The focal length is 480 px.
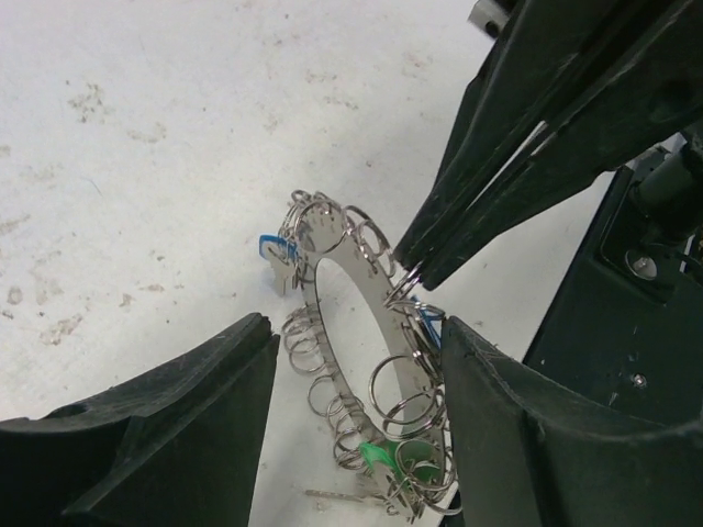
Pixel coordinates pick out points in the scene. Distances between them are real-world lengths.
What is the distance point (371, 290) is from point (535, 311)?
229 mm

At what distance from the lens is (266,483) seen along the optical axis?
0.245 meters

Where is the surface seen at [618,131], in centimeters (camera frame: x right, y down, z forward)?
(6.4, -3.2, 11.1)

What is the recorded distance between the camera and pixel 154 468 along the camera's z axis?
0.228 ft

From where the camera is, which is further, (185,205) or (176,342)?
(185,205)

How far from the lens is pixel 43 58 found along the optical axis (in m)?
0.353

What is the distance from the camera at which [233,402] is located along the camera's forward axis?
10.6 cm

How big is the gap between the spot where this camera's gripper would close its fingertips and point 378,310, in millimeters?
11

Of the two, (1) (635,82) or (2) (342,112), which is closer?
(1) (635,82)

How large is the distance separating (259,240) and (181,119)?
120mm

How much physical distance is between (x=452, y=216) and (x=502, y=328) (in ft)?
0.714

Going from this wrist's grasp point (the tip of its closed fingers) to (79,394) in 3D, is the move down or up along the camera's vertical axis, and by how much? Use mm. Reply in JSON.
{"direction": "down", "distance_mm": 48}

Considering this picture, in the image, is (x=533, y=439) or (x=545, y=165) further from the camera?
(x=545, y=165)

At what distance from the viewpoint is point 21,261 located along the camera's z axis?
0.274m

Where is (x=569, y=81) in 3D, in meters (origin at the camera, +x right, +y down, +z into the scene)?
(0.053, -0.044, 0.113)

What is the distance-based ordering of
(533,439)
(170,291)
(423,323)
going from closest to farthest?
(533,439)
(423,323)
(170,291)

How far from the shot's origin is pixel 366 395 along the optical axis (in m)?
0.282

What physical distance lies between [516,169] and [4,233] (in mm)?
289

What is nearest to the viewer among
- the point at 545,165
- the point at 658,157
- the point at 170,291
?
the point at 545,165

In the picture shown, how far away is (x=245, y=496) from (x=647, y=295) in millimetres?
374

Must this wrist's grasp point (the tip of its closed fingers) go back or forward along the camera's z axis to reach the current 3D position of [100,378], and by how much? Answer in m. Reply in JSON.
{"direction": "forward", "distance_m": 0.103}

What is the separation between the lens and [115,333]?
26.6cm

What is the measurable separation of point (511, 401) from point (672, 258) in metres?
0.408

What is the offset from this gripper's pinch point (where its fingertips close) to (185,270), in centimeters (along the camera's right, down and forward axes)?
(-10.3, -1.4, 14.5)

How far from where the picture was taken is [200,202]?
1.057 ft

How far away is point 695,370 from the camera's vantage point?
0.349 metres

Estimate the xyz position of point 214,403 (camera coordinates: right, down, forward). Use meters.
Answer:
(-0.027, 0.028, 0.094)
